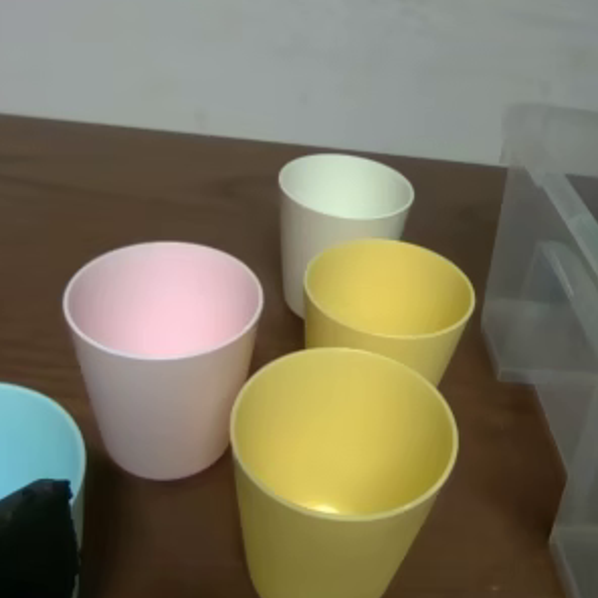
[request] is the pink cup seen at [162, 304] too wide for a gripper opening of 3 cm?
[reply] Yes
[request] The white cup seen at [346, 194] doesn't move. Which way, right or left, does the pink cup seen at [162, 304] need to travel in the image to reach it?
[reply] right
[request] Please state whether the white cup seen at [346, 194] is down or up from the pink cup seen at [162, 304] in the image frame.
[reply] up
